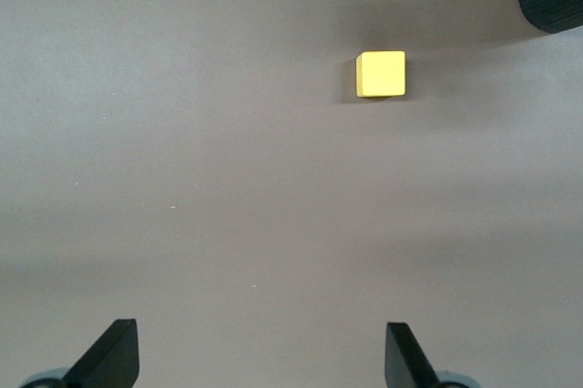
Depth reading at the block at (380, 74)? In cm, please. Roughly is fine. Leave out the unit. 48
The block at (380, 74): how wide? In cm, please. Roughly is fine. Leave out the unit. 6
